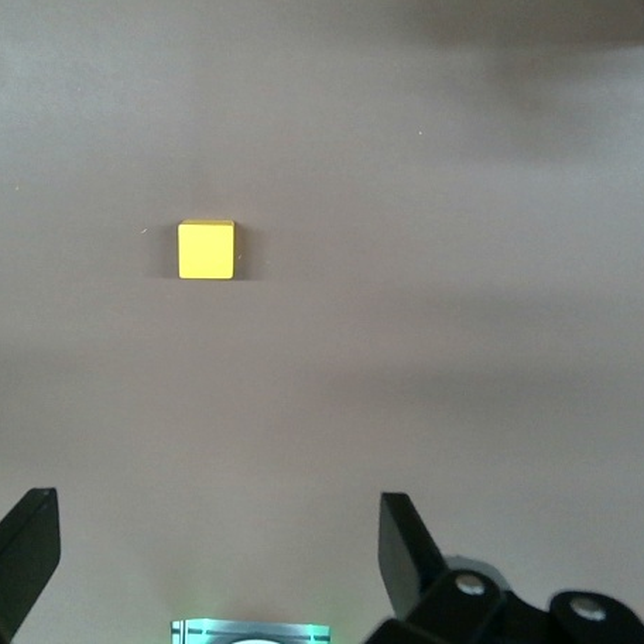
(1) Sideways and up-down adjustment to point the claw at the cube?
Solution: 3.4 cm left, 7.2 cm up
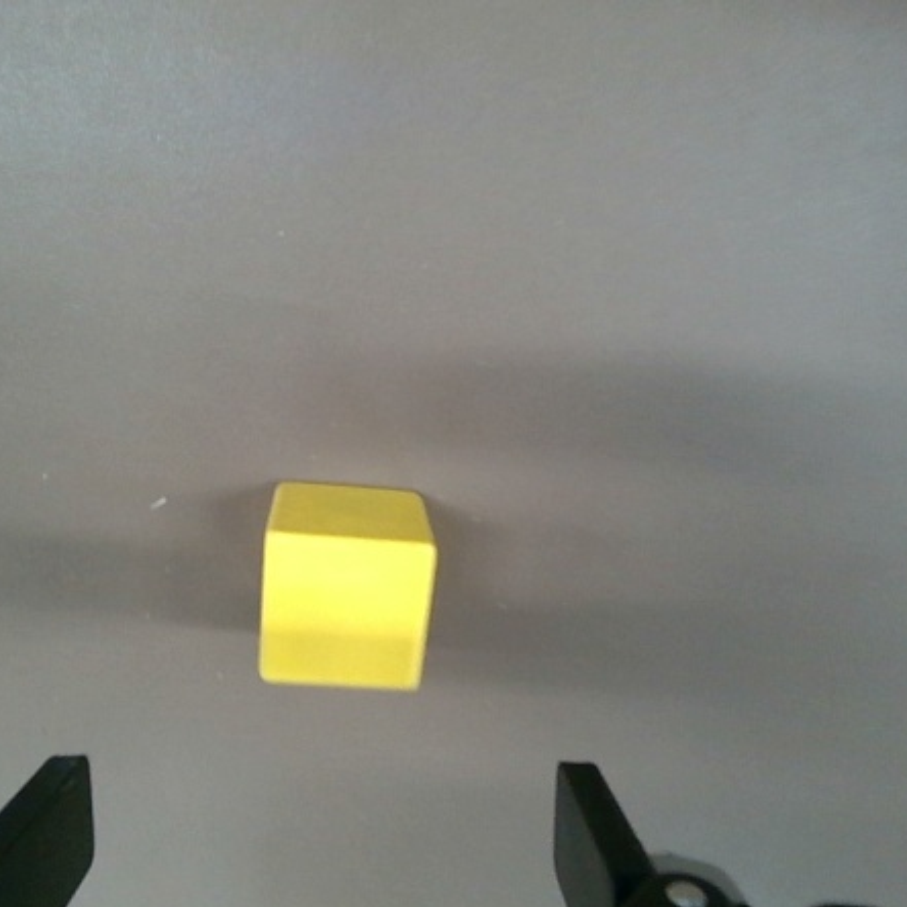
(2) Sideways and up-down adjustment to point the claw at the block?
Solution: 0.1 cm right, 2.5 cm up
